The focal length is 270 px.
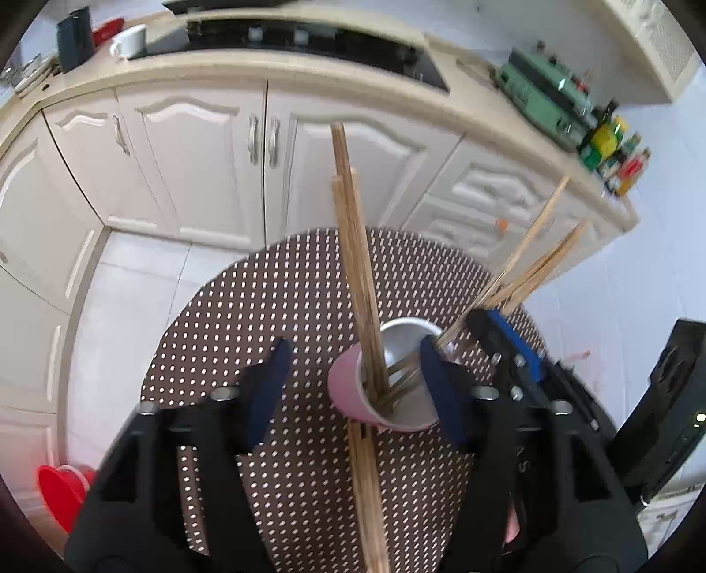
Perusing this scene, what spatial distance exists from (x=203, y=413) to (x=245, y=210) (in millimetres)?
762

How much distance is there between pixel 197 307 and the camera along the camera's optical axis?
24.7 centimetres

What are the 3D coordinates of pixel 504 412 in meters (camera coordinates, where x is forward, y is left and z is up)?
(0.068, -0.047, -0.044)

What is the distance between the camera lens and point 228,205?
716mm

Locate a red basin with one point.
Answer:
(62,489)

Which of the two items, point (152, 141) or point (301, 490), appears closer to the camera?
point (301, 490)

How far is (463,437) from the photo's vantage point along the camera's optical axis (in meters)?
0.067

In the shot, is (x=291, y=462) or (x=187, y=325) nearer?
(x=291, y=462)

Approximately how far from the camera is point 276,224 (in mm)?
795

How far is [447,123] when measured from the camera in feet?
1.471

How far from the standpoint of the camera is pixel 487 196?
621mm

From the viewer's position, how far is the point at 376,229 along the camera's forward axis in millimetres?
351

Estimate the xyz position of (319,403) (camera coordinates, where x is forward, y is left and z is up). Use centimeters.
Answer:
(24.0, 3.4, -12.6)

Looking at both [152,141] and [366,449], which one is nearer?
[366,449]

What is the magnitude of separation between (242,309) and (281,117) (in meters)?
0.399

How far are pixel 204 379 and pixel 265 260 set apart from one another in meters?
0.145

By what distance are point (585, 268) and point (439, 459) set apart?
40.97 inches

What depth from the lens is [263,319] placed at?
10.36 inches

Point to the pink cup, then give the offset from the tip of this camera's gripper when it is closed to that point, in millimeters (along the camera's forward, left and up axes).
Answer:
(353,392), offset (35, 0, -44)
